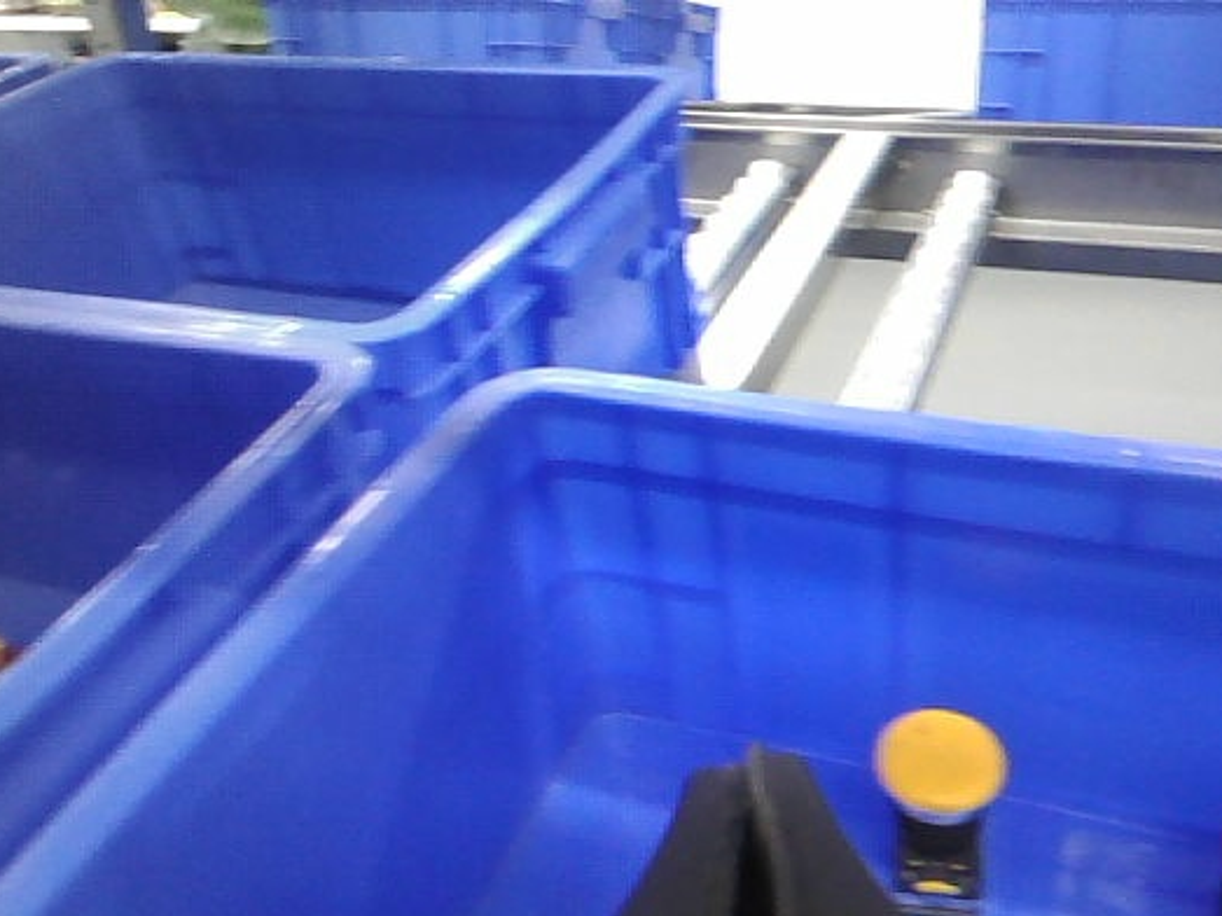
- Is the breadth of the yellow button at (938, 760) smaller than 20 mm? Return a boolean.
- false
